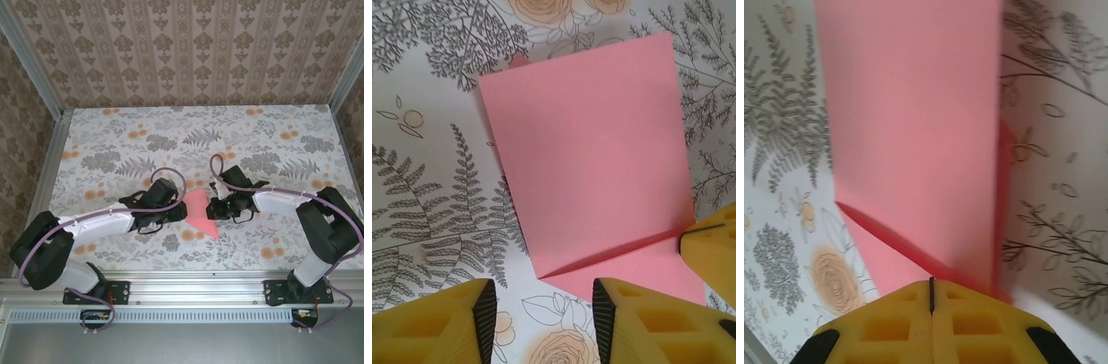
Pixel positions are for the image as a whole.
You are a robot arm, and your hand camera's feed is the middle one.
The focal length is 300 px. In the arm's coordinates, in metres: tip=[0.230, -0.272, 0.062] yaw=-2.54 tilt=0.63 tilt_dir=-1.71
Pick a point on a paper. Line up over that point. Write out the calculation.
Paper: at (589, 144)
Where the gripper would land: (497, 256)
Gap right in the picture ≈ 0.042 m
Gap up in the picture ≈ 0.052 m
Picture right, in the arm's axes = (cos(yaw), sin(yaw)) = (cos(-2.54), sin(-2.54)) = (-0.824, -0.566)
Picture up, in the arm's axes = (-sin(yaw), cos(yaw)) = (0.566, -0.824)
Move = gap right · picture right + gap up · picture up = 0.042 · (-0.824, -0.566) + 0.052 · (0.566, -0.824) = (-0.005, -0.067) m
New position = tip + move = (0.230, -0.272) + (-0.005, -0.067) = (0.225, -0.339) m
Length of the move = √((-0.005)² + (-0.067)²) = 0.067 m
Already lined up (within 0.02 m)? 0.067 ≥ 0.02, so no
